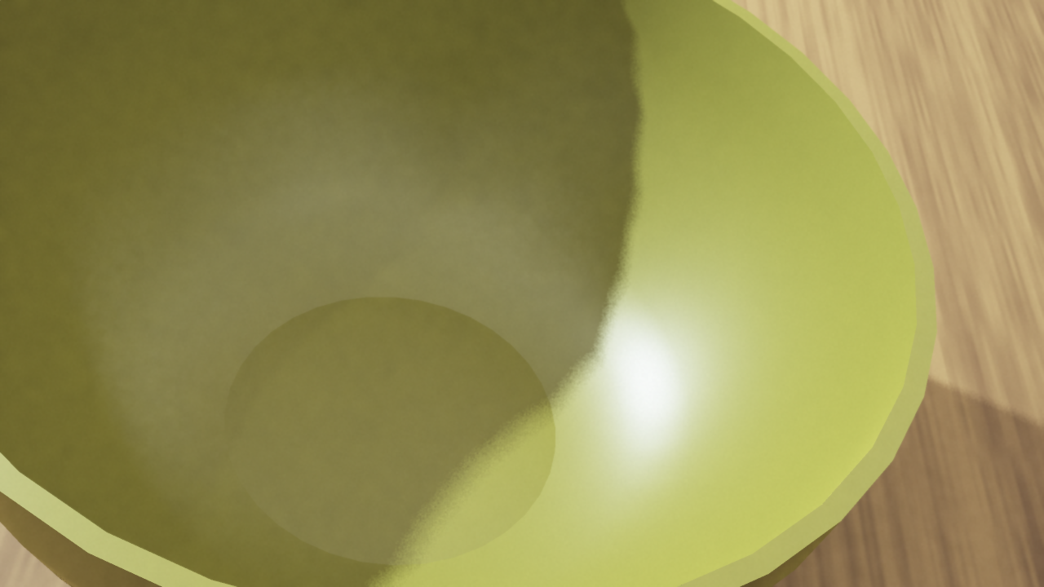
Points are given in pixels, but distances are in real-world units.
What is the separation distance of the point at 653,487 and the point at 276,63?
0.356 ft

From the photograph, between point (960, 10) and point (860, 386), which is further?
point (960, 10)

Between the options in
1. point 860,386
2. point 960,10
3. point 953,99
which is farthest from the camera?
point 960,10

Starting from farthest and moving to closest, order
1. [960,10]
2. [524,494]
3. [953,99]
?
[960,10] → [953,99] → [524,494]

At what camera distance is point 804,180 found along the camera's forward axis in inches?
8.73

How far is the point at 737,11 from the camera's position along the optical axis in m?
0.227

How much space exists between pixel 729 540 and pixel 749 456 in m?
0.021

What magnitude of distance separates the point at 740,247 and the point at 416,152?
2.74 inches

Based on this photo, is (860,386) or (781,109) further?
(781,109)

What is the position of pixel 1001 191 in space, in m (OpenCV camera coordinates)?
(0.121, -0.026, 0.314)

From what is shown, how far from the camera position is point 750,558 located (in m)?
0.148

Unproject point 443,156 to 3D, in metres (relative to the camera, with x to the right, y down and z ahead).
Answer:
(-0.016, -0.028, 0.257)

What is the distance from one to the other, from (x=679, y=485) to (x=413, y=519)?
0.152 feet

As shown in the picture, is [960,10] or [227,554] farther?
[960,10]

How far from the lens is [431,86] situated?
25.3 centimetres

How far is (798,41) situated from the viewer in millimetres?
345

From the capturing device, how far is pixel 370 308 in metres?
0.247

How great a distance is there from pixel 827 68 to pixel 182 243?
18.6cm

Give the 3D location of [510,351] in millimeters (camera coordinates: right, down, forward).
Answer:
(-2, 11, 246)

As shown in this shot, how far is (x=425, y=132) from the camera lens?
0.838 ft

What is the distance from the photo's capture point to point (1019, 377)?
0.888 ft

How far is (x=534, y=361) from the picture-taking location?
245mm

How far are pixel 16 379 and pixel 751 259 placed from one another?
12.7 centimetres
